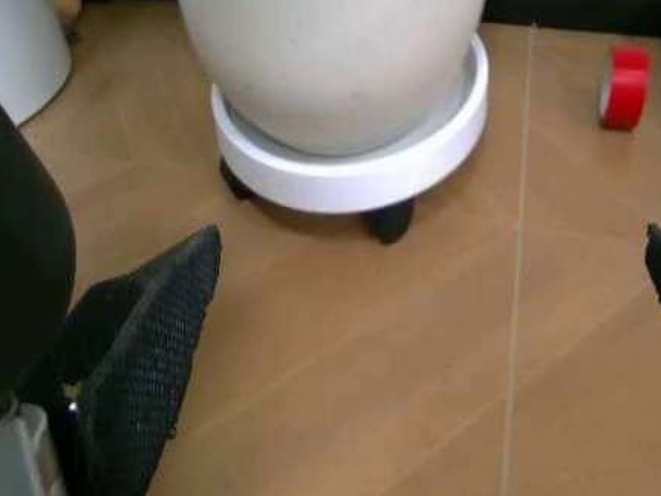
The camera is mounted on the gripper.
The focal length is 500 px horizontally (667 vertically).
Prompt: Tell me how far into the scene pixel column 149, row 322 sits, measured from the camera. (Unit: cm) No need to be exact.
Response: 9 cm

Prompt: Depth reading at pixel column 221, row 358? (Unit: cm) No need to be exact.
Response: 59 cm

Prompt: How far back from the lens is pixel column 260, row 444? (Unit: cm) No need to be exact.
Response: 52 cm

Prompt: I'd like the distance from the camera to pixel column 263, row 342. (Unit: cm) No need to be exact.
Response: 60 cm

